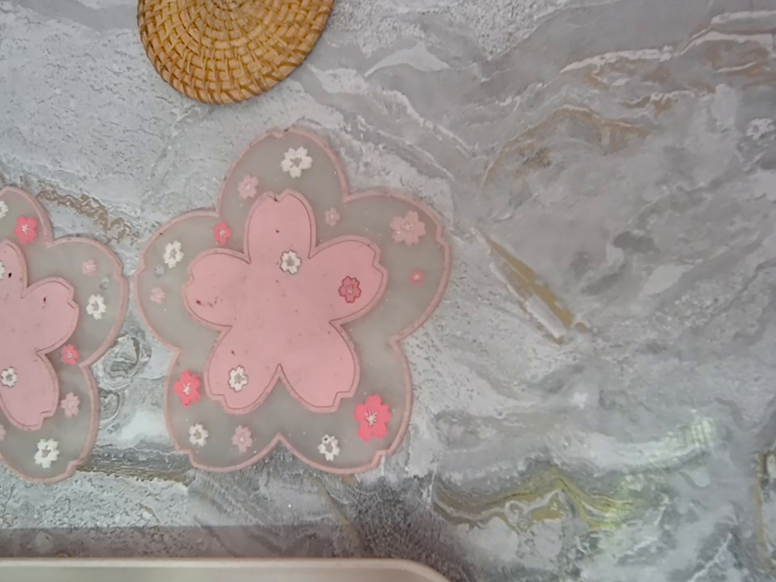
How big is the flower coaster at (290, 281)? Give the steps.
Actual size ≈ 14.6 cm
Edge pixels: (239, 467), (327, 147)
Size in pixels = √((327 − 239)² + (467 − 147)²) = 332 px
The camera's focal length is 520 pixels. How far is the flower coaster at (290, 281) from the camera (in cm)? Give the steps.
Depth = focal length × actual size ÷ size in pixels = 520 × 14.6 ÷ 332 = 22.9 cm
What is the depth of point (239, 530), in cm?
24.0
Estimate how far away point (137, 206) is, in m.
0.272
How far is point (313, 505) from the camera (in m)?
0.233
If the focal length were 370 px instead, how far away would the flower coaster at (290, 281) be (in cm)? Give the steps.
Depth = focal length × actual size ÷ size in pixels = 370 × 14.6 ÷ 332 = 16.3 cm
